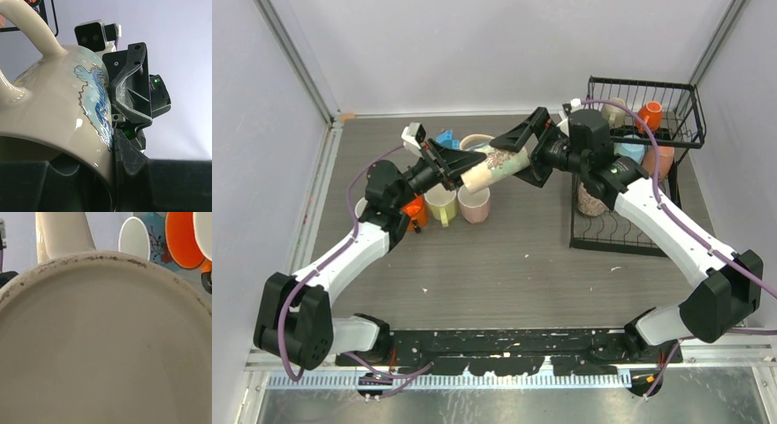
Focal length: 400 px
What's the z-distance of the surface at (174, 300) from the camera? -> 10.1 cm
Determine the distance from the surface at (21, 395) to the surface at (177, 326). -> 4.4 cm
At what distance from the camera does the surface at (174, 406) appear? -> 10.3 cm
Range to the surface at (179, 366)? -> 10.2 cm
From the camera, how far is the surface at (163, 313)? -> 10.2 cm
If I'm looking through this camera, how far away is the surface at (132, 349)? -> 10.3 cm
What's the camera's distance to the surface at (21, 395)? -> 10.2 cm
Need depth of the surface at (177, 326) from the camera. -> 10.2 cm
